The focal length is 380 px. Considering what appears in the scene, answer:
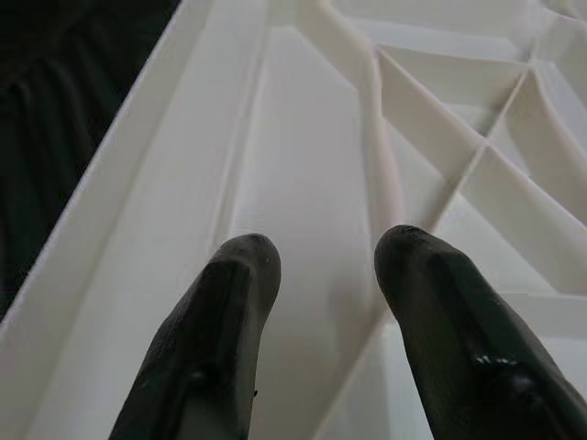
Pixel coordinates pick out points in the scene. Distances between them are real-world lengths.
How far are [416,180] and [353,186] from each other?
0.03m

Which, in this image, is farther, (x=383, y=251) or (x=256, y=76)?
(x=256, y=76)

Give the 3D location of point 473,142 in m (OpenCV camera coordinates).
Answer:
(0.076, -0.033, 0.158)

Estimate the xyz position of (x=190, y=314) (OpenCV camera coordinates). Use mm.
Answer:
(-18, 17, 64)

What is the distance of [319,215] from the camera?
0.15m

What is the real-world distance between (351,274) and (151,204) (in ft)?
0.26

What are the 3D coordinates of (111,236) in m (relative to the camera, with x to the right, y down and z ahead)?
(-0.066, 0.006, 0.133)

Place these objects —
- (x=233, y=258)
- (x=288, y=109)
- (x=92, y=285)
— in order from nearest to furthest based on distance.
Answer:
(x=233, y=258)
(x=92, y=285)
(x=288, y=109)

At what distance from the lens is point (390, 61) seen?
178 millimetres

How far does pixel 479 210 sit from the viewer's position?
0.516 ft

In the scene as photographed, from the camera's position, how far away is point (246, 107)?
0.582ft

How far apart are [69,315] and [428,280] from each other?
10.6 cm

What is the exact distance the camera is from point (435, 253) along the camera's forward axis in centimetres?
7.7

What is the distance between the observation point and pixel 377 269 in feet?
0.34

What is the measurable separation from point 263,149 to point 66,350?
10.4 centimetres

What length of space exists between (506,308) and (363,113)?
0.14 metres

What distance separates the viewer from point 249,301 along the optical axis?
0.07 m

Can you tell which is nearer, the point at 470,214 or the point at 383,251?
the point at 383,251

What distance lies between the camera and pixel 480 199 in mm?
157

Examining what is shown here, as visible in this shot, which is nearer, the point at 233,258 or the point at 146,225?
the point at 233,258

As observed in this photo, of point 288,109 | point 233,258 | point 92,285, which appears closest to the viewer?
point 233,258

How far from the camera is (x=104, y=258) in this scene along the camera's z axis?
12.8cm

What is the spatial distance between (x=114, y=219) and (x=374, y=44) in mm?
149
